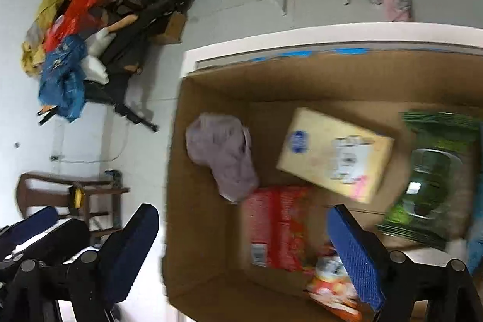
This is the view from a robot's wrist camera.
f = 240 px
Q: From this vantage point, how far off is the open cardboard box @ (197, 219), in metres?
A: about 0.266 m
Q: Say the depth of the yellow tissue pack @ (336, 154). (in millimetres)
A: about 205 mm
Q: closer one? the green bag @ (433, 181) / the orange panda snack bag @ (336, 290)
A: the green bag
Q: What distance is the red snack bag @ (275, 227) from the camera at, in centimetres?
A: about 24.4 cm
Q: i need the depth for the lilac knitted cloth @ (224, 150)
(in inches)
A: about 9.2 in
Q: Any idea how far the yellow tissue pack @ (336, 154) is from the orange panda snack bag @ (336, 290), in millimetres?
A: about 133 mm
